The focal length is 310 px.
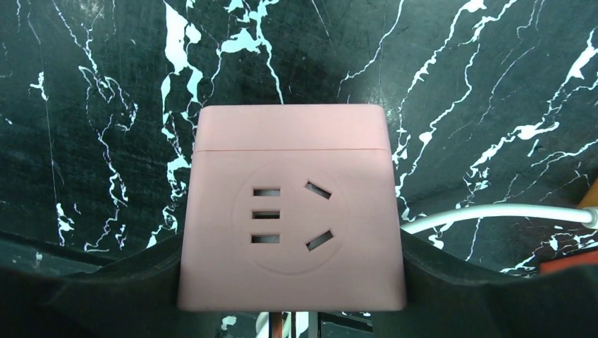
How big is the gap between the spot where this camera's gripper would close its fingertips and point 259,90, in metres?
0.067

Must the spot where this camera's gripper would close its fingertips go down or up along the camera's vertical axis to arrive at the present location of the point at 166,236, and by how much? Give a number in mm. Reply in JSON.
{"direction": "down", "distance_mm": 29}

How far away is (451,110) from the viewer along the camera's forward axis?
0.165 meters

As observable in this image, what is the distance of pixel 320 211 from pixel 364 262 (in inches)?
0.68

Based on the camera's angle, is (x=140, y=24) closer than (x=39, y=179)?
Yes

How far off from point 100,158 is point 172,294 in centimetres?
14.0

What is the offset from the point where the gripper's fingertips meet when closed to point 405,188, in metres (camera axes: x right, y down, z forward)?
(0.070, -0.009, 0.045)

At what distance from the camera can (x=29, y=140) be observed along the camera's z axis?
184mm

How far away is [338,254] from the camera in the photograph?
0.079 m

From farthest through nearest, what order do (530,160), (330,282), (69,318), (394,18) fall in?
1. (530,160)
2. (394,18)
3. (330,282)
4. (69,318)

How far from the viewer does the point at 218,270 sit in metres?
0.078

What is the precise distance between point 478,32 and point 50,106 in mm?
230

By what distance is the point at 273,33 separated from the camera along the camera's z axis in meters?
0.147

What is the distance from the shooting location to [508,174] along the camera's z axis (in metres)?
0.186

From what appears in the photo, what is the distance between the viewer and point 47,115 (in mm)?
174

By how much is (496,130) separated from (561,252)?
0.124 m

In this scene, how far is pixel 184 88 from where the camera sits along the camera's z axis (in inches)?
6.43

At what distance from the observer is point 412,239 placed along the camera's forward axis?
0.326 feet

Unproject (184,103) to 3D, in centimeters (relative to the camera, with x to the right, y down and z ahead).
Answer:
(-6.3, -3.8, 16.8)

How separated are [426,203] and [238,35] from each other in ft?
0.500

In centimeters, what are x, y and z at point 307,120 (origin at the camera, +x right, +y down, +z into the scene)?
(0.3, -1.6, 9.3)

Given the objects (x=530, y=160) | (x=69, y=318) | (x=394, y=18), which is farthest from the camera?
(x=530, y=160)

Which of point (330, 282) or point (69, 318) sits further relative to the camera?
point (330, 282)

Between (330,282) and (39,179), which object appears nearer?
(330,282)

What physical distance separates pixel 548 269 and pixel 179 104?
0.280 meters

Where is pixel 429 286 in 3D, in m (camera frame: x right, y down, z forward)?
(0.034, 0.030, 0.079)

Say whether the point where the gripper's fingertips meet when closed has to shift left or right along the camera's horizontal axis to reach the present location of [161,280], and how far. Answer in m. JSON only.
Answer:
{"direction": "left", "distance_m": 0.035}
